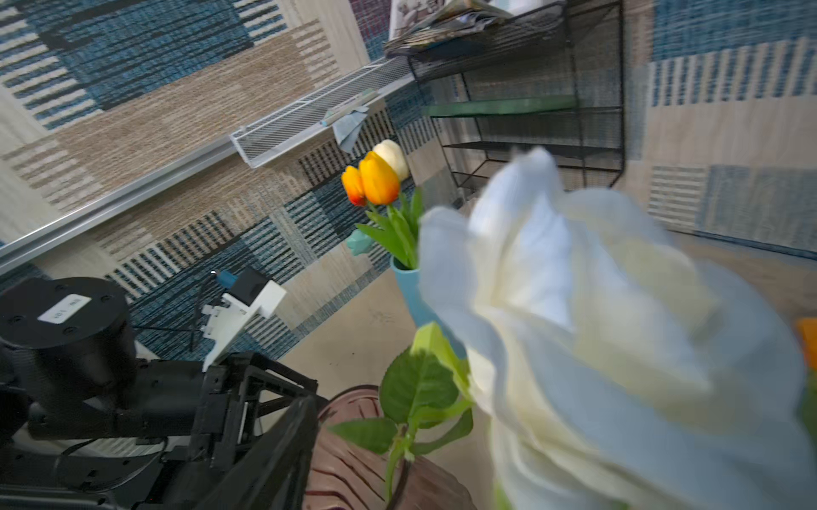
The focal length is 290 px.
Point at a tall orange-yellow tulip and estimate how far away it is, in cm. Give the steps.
Position in the image: (381, 181)
Endpoints: (362, 181), (396, 174)
Span in pixels = √((396 − 362)² + (181 − 174)²) = 35 px
Actual span ≈ 3.2 cm
Distance from the camera = focal length × actual span / span in pixels = 290 × 3.2 / 35 = 26.5 cm
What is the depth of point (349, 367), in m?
0.550
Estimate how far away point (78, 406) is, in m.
0.201
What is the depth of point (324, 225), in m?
0.690
